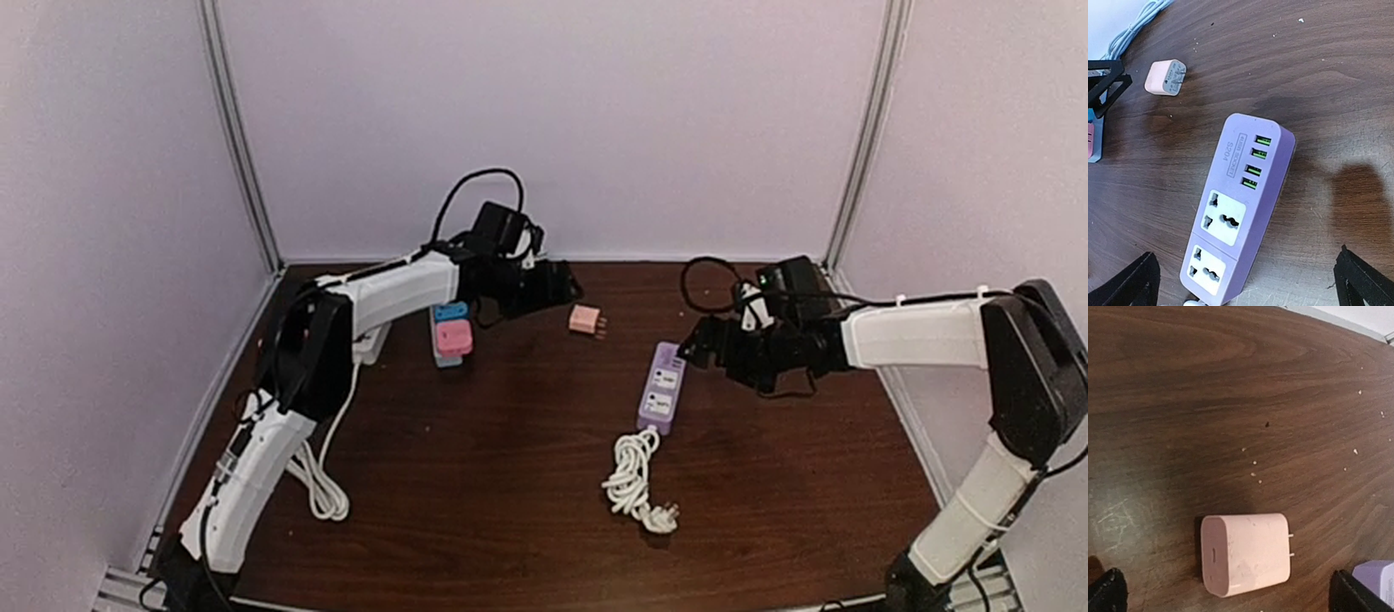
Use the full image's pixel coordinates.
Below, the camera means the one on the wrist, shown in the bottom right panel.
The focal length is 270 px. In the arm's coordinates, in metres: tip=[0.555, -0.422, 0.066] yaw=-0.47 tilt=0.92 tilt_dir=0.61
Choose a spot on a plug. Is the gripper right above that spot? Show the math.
Plug: pixel (1246, 553)
Going straight down, the gripper lands at: (1178, 572)
Offset right in the picture ≈ 0.025 m
Offset up in the picture ≈ 0.012 m
Picture right, in the arm's axes = (cos(yaw), sin(yaw)) = (cos(-0.47), sin(-0.47)) = (0.892, -0.453)
Picture up, in the arm's axes = (-sin(yaw), cos(yaw)) = (0.453, 0.892)
Move = offset right × picture right + offset up × picture up = 0.025 × (0.892, -0.453) + 0.012 × (0.453, 0.892) = (0.028, -0.001) m
Target = tip + move = (0.555, -0.422) + (0.028, -0.001) = (0.583, -0.423) m
Length of the move = √(0.028² + (-0.001)²) = 0.028 m
Lined up (within 0.02 m)? 0.028 ≥ 0.02, so no
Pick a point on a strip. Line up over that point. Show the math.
Strip: pixel (1379, 580)
Going straight down, the gripper lands at: (1178, 572)
Offset right in the picture ≈ 0.168 m
Offset up in the picture ≈ -0.024 m
Picture right, in the arm's axes = (cos(yaw), sin(yaw)) = (cos(-0.47), sin(-0.47)) = (0.892, -0.453)
Picture up, in the arm's axes = (-sin(yaw), cos(yaw)) = (0.453, 0.892)
Move = offset right × picture right + offset up × picture up = 0.168 × (0.892, -0.453) + (-0.024) × (0.453, 0.892) = (0.139, -0.098) m
Target = tip + move = (0.555, -0.422) + (0.139, -0.098) = (0.694, -0.520) m
Length of the move = √(0.139² + (-0.098)²) = 0.170 m
Lined up to begin with (within 0.02 m)? 0.170 ≥ 0.02, so no
